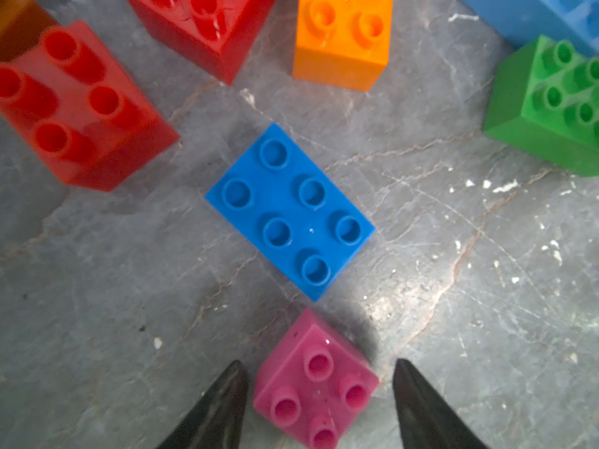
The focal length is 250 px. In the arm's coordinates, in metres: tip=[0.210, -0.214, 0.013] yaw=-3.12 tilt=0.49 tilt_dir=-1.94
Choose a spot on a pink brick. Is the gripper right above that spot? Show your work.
Pink brick: pixel (314, 391)
Spot straight below the gripper: (318, 369)
Offset right in the picture ≈ -0.003 m
Offset up in the picture ≈ -0.001 m
Picture right, in the arm's axes = (cos(yaw), sin(yaw)) = (cos(-3.12), sin(-3.12)) = (-1.000, -0.022)
Picture up, in the arm's axes = (-sin(yaw), cos(yaw)) = (0.022, -1.000)
Move = offset right × picture right + offset up × picture up = -0.003 × (-1.000, -0.022) + (-0.001) × (0.022, -1.000) = (0.003, 0.001) m
Target = tip + move = (0.210, -0.214) + (0.003, 0.001) = (0.213, -0.213) m
Length of the move = √(0.003² + 0.001²) = 0.003 m
Lined up (within 0.02 m)? 0.003 < 0.02, so yes
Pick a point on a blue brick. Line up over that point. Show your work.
Blue brick: pixel (291, 211)
Spot straight below the gripper: (318, 369)
Offset right in the picture ≈ -0.011 m
Offset up in the picture ≈ 0.055 m
Picture right, in the arm's axes = (cos(yaw), sin(yaw)) = (cos(-3.12), sin(-3.12)) = (-1.000, -0.022)
Picture up, in the arm's axes = (-sin(yaw), cos(yaw)) = (0.022, -1.000)
Move = offset right × picture right + offset up × picture up = -0.011 × (-1.000, -0.022) + 0.055 × (0.022, -1.000) = (0.012, -0.055) m
Target = tip + move = (0.210, -0.214) + (0.012, -0.055) = (0.222, -0.269) m
Length of the move = √(0.012² + (-0.055)²) = 0.056 m
Lined up before moving (within 0.02 m)? 0.056 ≥ 0.02, so no
